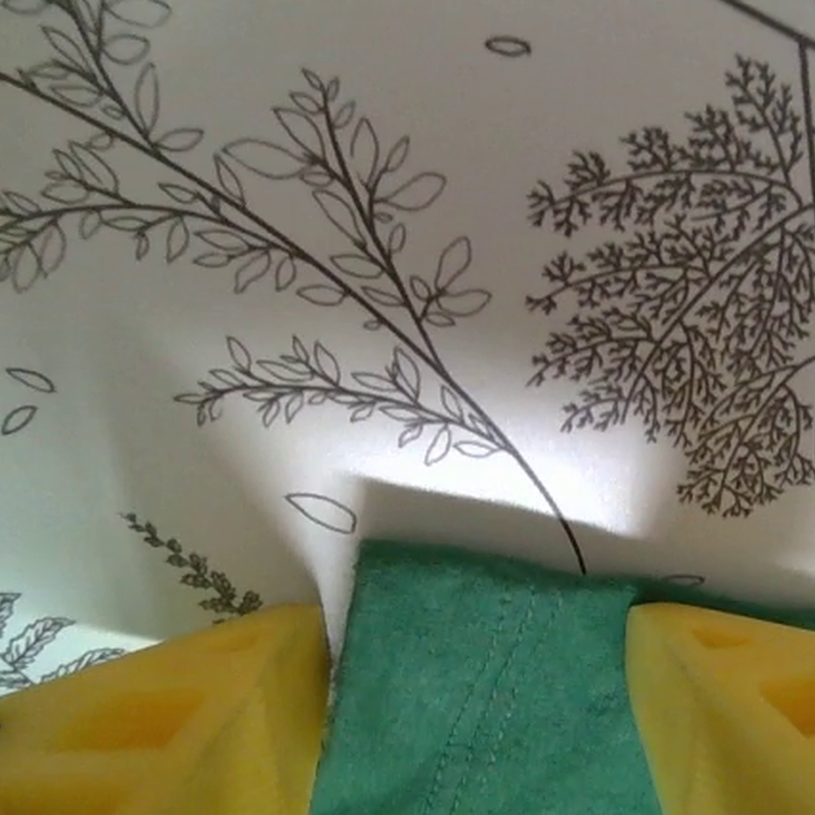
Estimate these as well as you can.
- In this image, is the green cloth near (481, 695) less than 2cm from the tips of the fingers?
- yes
